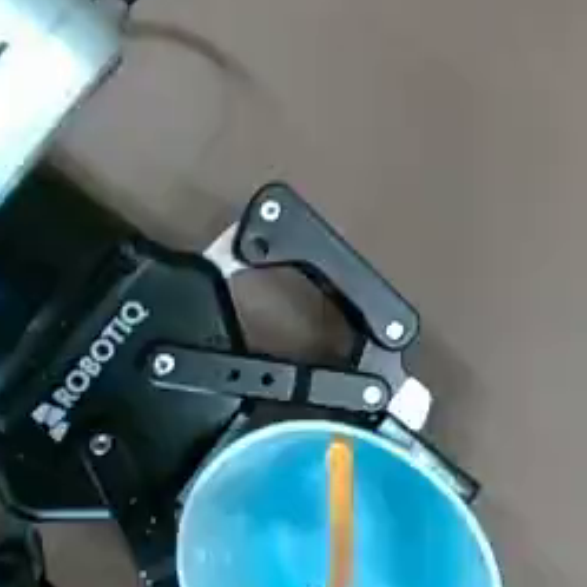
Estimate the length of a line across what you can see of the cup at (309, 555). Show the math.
True size: about 7.8 cm
Opposite edges: (177, 544), (499, 571)
Size in the image = sqrt((499 - 177)^2 + (571 - 544)^2) = 323 px
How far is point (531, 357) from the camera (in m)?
0.307
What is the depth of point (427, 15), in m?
0.315
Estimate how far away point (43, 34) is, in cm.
15.0
